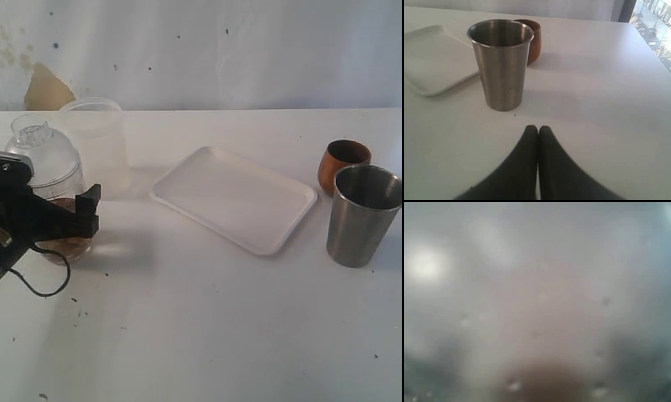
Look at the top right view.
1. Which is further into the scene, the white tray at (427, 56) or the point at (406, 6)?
I think the point at (406, 6).
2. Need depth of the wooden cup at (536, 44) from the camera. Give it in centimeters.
I'd say 43 cm.
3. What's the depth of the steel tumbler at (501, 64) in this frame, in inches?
Maybe 11 in.
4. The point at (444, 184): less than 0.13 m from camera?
no
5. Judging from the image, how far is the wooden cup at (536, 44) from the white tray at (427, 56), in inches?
About 9 in, straight-line.
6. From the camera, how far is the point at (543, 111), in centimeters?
Estimated at 35 cm.
